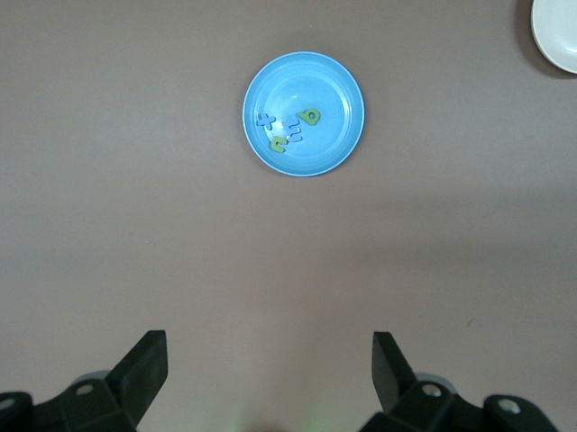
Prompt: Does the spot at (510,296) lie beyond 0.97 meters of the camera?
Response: no

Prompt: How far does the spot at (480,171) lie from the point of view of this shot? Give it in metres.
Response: around 0.601 meters

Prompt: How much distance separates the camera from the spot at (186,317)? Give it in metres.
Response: around 0.664 meters

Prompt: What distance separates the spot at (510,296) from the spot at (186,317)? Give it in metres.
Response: around 0.607 meters

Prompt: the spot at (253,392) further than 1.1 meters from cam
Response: no

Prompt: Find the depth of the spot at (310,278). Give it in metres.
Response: around 0.643 meters

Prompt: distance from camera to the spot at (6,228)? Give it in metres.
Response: around 0.643 meters

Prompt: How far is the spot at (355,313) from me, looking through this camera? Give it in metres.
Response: around 0.652 meters

